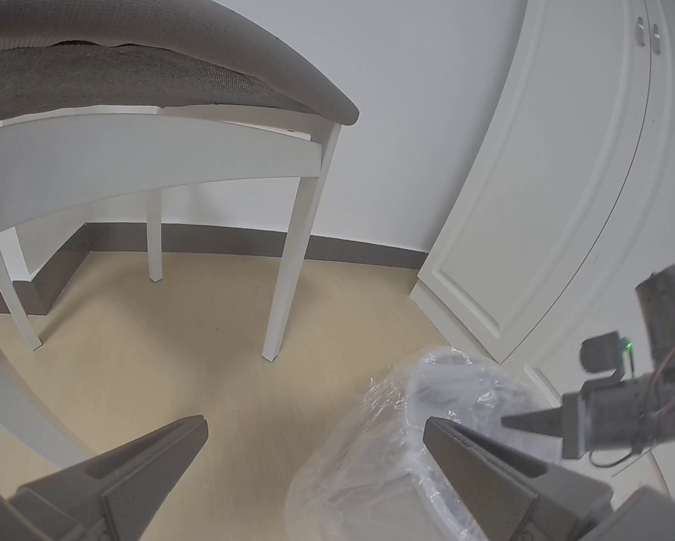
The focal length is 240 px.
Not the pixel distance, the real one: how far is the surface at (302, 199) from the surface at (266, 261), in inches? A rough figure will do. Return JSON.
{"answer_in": 19}
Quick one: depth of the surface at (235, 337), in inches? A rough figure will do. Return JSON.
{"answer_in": 18}
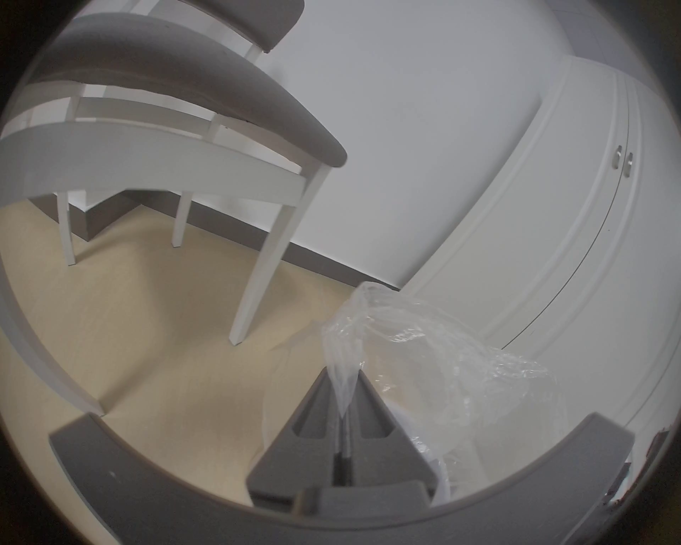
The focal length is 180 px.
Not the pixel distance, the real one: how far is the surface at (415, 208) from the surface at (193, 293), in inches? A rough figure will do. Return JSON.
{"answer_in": 33}
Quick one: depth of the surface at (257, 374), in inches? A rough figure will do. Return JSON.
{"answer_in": 14}
